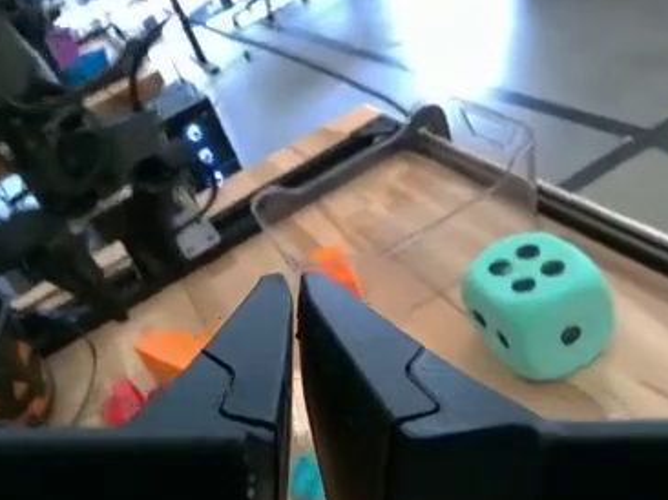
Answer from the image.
In the direction the gripper is pointing, how far off is the green die near (535, 292)? Use meters. -> 0.276 metres forward.
In which direction and by how much should the end effector translate sideways to align with the green die near (535, 292)? Use meters. -> From here, 0.193 metres to the right.
